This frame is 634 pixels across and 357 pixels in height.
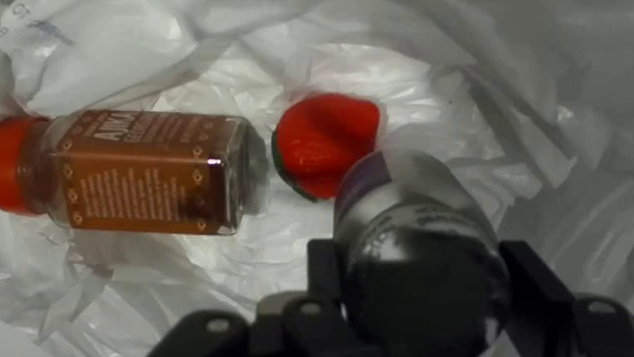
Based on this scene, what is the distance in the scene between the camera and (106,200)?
0.834 feet

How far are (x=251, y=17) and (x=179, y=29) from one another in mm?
31

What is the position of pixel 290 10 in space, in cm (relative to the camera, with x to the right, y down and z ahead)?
(-0.9, -5.9, 21.6)

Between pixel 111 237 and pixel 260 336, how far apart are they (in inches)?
6.55

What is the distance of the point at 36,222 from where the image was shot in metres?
0.27

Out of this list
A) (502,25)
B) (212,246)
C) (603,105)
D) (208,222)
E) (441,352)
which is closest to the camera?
(441,352)

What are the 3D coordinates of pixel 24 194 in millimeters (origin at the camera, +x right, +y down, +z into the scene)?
(-125, 7, 259)

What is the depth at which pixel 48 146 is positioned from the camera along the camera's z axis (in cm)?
25.3

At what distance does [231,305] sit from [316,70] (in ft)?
0.44

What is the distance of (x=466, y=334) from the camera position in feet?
0.50

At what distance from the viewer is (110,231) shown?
0.27 meters

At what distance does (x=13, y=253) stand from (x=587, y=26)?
0.838 feet

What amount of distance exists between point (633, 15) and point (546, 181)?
0.304ft

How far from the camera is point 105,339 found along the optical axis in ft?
0.90

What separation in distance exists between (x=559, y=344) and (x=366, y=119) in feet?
0.46

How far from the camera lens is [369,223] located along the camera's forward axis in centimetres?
16.0

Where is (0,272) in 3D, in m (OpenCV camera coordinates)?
(-0.148, 0.044, 0.281)

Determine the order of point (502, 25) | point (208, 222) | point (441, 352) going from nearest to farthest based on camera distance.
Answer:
point (441, 352)
point (502, 25)
point (208, 222)

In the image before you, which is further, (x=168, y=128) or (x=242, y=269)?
(x=242, y=269)

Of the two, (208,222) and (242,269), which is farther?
(242,269)

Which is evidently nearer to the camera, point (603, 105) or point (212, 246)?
point (603, 105)

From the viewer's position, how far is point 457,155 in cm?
27.3

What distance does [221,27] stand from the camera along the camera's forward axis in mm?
224
